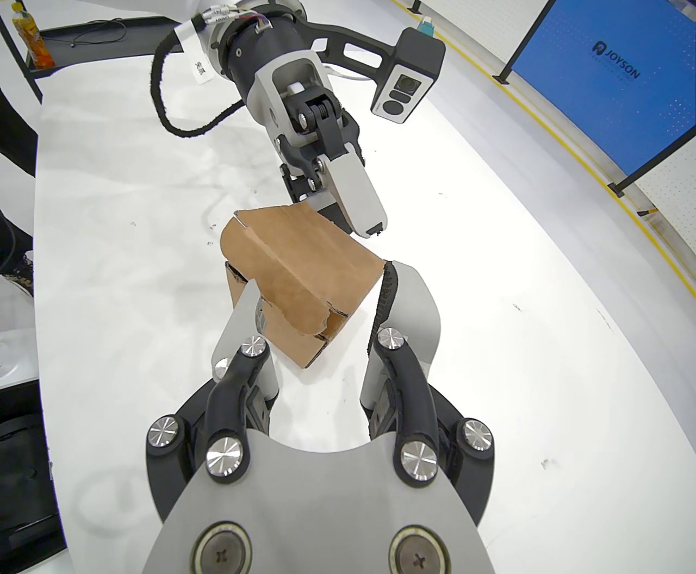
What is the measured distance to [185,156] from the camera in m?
0.309

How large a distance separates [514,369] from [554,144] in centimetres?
249.0

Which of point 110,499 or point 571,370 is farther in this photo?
point 571,370

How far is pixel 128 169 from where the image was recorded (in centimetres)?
28.5

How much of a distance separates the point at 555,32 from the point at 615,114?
2.429 ft

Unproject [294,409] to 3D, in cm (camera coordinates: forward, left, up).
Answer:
(21.2, 3.1, -10.5)

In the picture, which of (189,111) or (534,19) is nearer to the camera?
(189,111)

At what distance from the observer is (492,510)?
8.11 inches

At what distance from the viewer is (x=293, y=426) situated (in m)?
0.207

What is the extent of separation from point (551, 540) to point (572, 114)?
279.6 cm

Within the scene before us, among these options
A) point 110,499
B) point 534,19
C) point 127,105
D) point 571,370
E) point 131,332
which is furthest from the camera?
point 534,19

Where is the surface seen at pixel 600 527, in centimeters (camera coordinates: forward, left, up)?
(21.2, -25.1, -23.2)

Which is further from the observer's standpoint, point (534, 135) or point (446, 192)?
point (534, 135)

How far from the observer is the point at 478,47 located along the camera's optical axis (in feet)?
7.285

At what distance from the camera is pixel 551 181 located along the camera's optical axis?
5.422 feet

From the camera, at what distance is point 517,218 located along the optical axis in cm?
38.5

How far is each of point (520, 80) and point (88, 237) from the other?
10.034ft

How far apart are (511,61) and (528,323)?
281.6cm

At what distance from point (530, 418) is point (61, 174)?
1.748 ft

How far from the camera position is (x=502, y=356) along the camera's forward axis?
10.80 inches

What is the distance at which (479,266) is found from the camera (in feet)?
1.067

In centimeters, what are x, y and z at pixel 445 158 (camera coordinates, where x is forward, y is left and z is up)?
(41.5, -17.7, 18.9)

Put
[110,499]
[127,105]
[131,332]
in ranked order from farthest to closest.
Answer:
[127,105]
[131,332]
[110,499]
